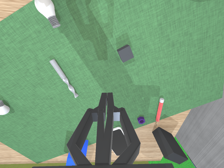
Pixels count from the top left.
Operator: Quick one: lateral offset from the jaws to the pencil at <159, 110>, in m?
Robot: For the pencil at <159, 110>: 0.14 m right.
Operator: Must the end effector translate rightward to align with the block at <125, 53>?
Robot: yes
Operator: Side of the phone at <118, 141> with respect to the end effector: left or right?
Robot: Right, that's it.
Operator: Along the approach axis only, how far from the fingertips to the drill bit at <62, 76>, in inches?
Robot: I'd say 2 in.
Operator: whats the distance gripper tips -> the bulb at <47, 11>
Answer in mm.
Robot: 162 mm in a straight line.
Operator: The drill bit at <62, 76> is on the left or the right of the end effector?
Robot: Left, that's it.
